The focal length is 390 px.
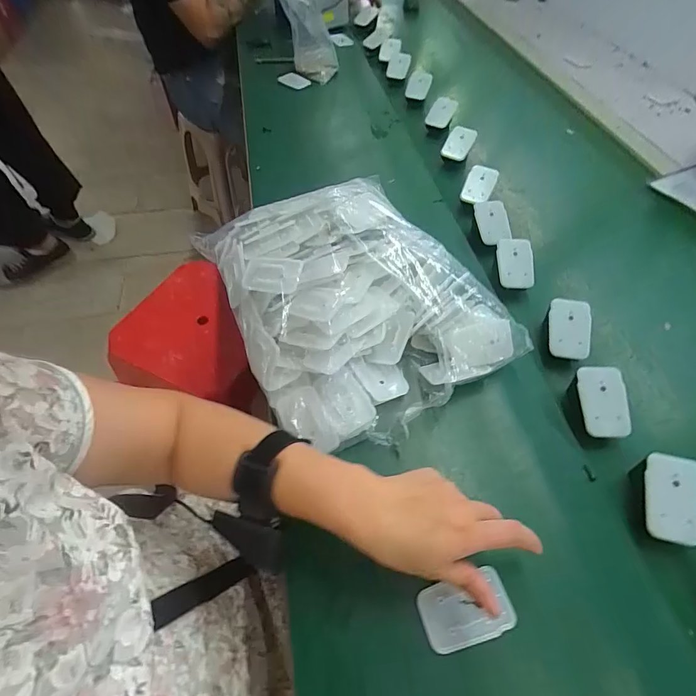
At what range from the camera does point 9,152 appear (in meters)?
1.07

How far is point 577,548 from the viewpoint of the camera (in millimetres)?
340

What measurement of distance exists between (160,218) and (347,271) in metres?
1.31

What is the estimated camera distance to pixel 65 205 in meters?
1.28

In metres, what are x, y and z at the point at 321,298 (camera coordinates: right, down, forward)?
(-0.028, -0.052, 0.411)

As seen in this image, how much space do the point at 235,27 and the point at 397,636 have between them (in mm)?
1102

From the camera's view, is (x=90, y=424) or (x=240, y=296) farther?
(x=240, y=296)

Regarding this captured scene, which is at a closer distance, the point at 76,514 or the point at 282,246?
the point at 76,514

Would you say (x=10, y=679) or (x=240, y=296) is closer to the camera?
(x=10, y=679)

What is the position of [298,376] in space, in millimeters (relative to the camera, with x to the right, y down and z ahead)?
(-50, 29, 398)

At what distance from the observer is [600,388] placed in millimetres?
389

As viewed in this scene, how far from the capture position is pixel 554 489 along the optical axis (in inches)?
14.41

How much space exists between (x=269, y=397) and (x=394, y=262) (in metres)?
0.19

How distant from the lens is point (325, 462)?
0.30 meters

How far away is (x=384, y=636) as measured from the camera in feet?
1.01

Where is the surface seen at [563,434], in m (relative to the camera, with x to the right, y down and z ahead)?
(0.215, 0.086, 0.392)

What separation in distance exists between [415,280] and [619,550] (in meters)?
0.31

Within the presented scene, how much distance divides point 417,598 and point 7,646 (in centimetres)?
25.9

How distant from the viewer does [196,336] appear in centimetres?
76.0

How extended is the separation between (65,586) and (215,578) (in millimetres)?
217

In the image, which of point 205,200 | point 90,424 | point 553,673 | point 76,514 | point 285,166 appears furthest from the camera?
point 205,200

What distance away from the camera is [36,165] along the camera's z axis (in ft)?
3.68

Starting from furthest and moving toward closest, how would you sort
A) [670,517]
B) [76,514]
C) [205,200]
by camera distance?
[205,200]
[670,517]
[76,514]
